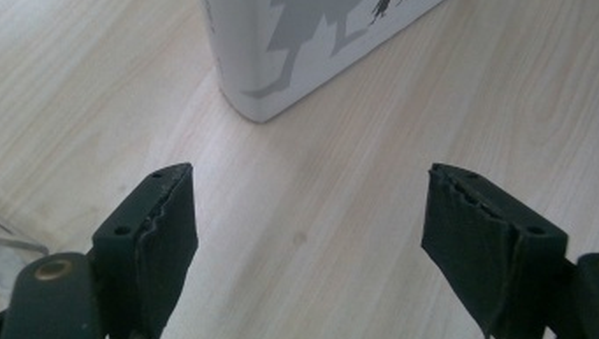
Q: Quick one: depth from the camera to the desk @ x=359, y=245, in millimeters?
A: 173 mm
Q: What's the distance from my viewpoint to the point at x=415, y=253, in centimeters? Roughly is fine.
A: 18 cm
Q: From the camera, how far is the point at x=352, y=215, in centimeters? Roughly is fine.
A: 18 cm
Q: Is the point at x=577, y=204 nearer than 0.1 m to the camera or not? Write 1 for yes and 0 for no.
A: 0
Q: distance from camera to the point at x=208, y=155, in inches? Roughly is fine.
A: 7 in
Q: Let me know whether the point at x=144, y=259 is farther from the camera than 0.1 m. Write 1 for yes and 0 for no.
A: 0
